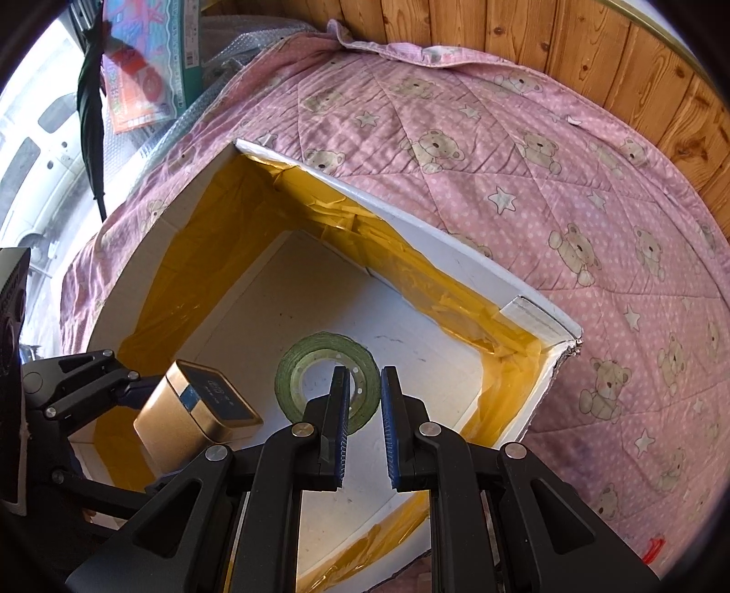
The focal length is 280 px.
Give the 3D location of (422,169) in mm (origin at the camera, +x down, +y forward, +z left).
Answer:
(-131, 252, -61)

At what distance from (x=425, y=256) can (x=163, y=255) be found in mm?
177

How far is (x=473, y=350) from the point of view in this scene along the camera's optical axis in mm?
200

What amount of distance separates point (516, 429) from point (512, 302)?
0.166ft

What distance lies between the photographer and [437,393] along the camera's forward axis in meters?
0.198

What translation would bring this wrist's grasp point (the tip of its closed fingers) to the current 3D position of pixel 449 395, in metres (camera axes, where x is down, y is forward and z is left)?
(0.033, 0.067, -0.065)

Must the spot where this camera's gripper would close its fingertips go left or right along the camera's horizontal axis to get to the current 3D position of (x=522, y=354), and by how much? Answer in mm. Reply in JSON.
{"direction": "right", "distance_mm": 84}

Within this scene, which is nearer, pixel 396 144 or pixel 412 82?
pixel 396 144

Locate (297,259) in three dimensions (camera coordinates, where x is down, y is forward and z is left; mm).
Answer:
(-40, 251, 58)

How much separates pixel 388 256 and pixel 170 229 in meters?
0.150

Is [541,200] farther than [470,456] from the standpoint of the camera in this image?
Yes

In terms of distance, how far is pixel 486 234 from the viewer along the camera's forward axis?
0.226m

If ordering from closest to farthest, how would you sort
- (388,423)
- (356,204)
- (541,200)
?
(388,423) < (356,204) < (541,200)

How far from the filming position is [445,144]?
10.06 inches

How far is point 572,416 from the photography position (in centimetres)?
16.9

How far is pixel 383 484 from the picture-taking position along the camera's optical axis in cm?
18.3

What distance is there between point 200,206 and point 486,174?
0.844 ft

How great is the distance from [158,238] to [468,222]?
25.0 centimetres

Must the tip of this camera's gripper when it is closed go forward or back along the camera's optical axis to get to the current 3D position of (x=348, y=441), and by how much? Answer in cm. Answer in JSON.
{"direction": "forward", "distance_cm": 6.9}

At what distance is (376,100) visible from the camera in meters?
0.291

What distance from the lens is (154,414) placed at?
10.7 centimetres

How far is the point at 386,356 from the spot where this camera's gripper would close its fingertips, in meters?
0.087

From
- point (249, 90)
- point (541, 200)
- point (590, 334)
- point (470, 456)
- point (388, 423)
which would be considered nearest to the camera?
point (470, 456)

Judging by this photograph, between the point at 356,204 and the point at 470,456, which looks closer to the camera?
the point at 470,456

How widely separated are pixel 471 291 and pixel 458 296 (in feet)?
0.055

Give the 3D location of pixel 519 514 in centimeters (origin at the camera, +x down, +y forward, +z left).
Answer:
(4.9, 4.4, -3.7)

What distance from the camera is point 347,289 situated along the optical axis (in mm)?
236
